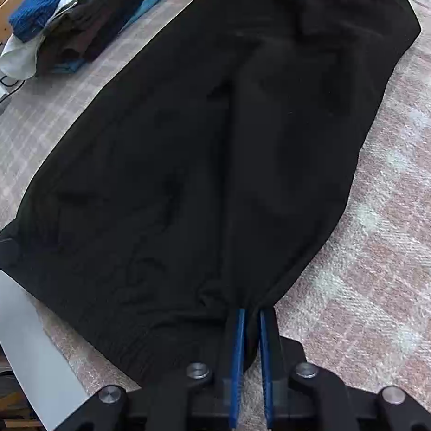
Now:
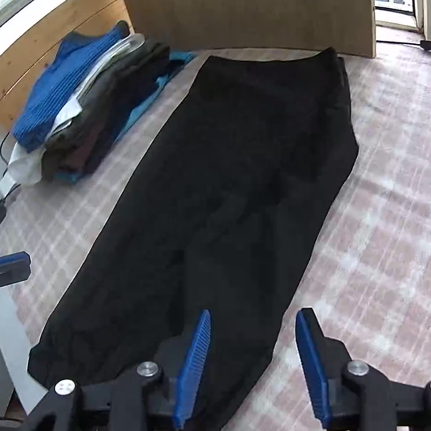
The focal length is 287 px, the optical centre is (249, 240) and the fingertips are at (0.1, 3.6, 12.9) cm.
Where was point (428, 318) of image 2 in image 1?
out of view
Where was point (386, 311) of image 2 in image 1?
out of view
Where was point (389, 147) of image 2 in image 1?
out of view
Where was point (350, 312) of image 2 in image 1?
[430, 167]
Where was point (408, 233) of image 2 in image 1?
out of view
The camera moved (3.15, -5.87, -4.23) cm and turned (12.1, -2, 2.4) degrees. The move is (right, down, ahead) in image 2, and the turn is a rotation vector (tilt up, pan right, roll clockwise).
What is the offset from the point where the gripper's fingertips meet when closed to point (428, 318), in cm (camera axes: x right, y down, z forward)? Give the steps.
Match in image 1: out of view, so can't triangulate
Estimated depth ≈ 14.5 cm
Right of the camera ≈ 10.9 cm
Down from the camera ≈ 4.7 cm
Offset = (right, down, depth) - fingertips = (10.9, 4.7, 14.5) - (0.1, 3.6, 12.9) = (10.8, 1.1, 1.6) cm
Between the fingers? no
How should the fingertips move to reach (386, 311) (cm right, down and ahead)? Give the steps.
Match in image 1: out of view, so can't triangulate
Estimated depth ≈ 15.6 cm
Right of the camera ≈ 8.3 cm
Down from the camera ≈ 4.3 cm
Offset = (right, down, depth) - fingertips = (8.3, 4.3, 15.6) - (0.1, 3.6, 12.9) = (8.2, 0.7, 2.7) cm
Between the fingers? no
